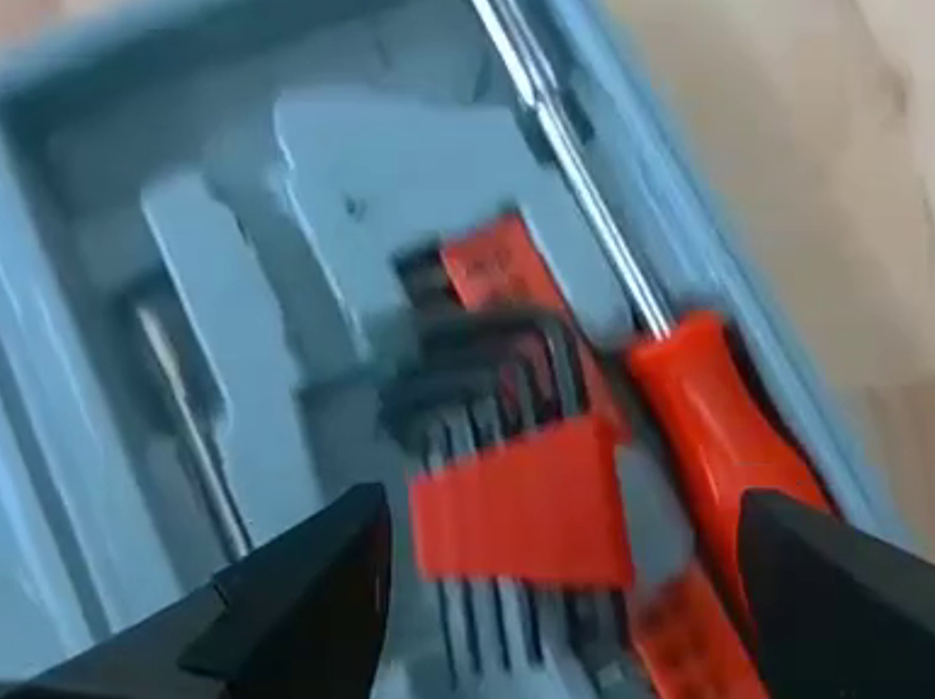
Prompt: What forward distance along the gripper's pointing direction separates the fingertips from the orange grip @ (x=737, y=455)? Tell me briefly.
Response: 27 millimetres more.

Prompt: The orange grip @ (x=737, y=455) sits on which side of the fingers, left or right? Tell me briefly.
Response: Looks like right.

